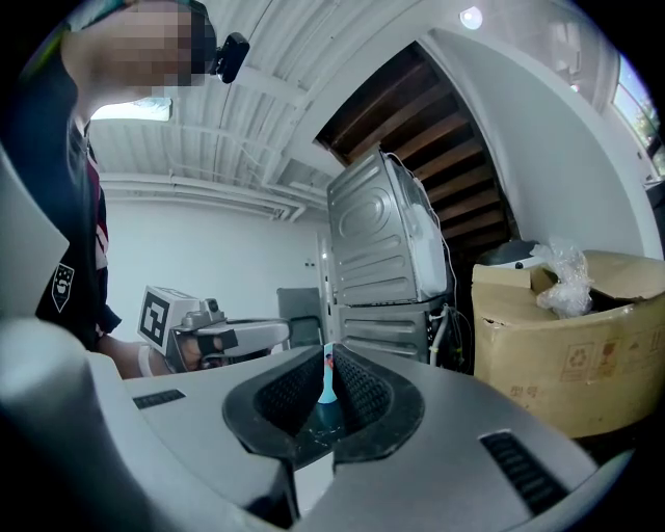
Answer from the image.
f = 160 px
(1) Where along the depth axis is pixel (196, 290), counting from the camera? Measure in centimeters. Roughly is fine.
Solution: approx. 154cm
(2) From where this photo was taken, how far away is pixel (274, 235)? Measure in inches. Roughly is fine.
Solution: approx. 92in
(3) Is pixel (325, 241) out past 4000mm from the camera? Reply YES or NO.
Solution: NO
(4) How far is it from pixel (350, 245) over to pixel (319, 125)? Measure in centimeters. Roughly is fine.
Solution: approx. 120cm
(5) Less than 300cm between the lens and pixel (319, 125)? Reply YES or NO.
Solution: YES
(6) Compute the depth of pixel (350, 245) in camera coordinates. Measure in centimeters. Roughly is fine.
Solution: approx. 87cm
